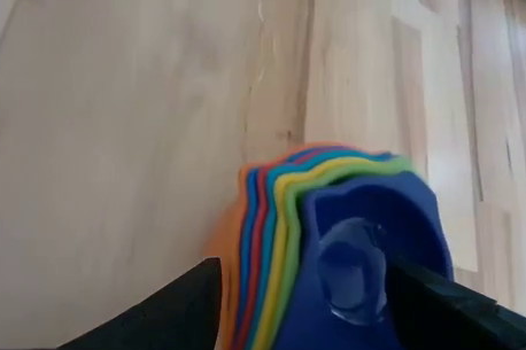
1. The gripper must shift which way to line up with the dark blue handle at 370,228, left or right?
right
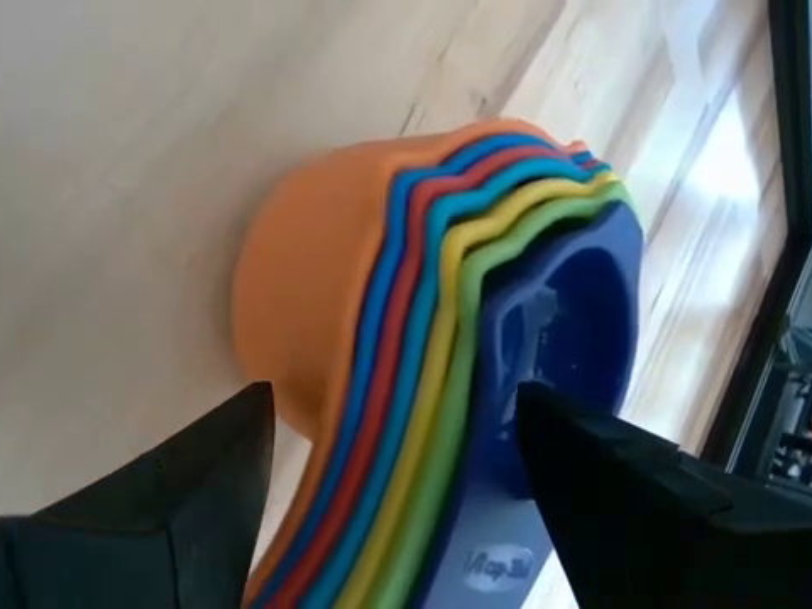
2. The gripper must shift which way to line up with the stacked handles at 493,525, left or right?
right
